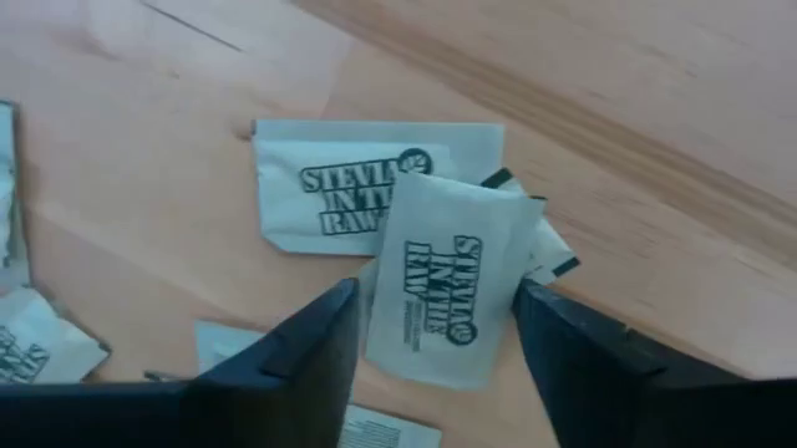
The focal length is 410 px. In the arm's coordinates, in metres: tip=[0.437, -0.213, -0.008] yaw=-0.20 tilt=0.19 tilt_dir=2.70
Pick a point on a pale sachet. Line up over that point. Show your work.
Pale sachet: pixel (457, 247)
Where the gripper would land: (445, 293)
Offset right in the picture ≈ 0.003 m
Offset up in the picture ≈ 0.016 m
Picture right, in the arm's axes = (cos(yaw), sin(yaw)) = (cos(-0.20), sin(-0.20)) = (0.980, -0.199)
Picture up, in the arm's axes = (-sin(yaw), cos(yaw)) = (0.199, 0.980)
Move = offset right * picture right + offset up * picture up = 0.003 * (0.980, -0.199) + 0.016 * (0.199, 0.980) = (0.006, 0.015) m
Goal = tip + move = (0.437, -0.213) + (0.006, 0.015) = (0.443, -0.198) m
Length of the move = sqrt(0.006^2 + 0.015^2) = 0.016 m
Already lined up (within 0.02 m)? 0.016 < 0.02, so yes
